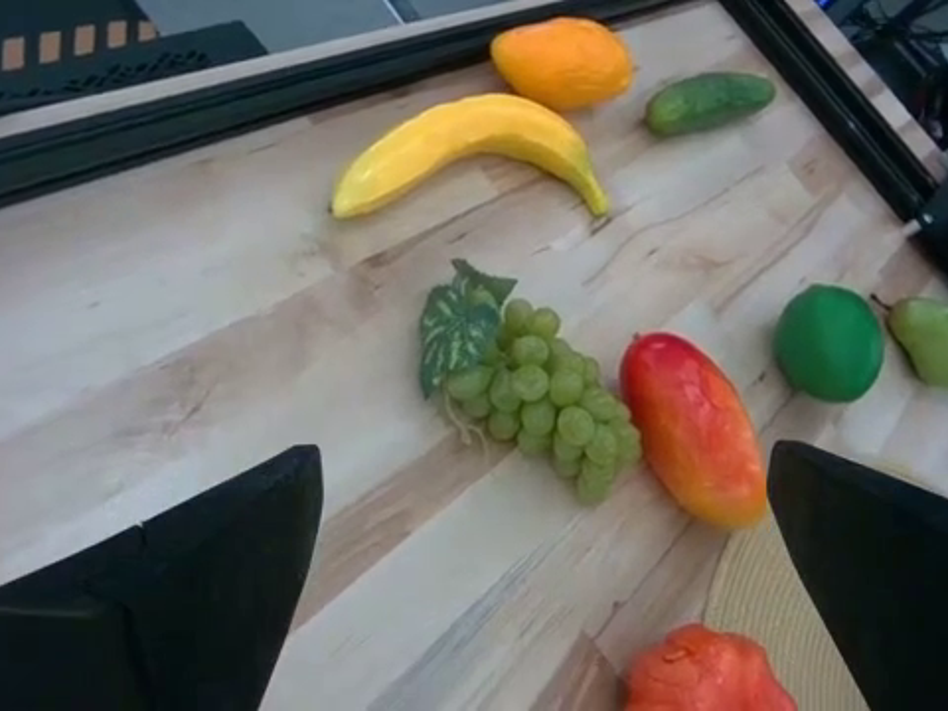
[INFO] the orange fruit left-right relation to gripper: right
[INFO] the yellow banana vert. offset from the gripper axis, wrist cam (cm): 5.9 up
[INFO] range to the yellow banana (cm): 39.9
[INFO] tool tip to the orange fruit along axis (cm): 38.2
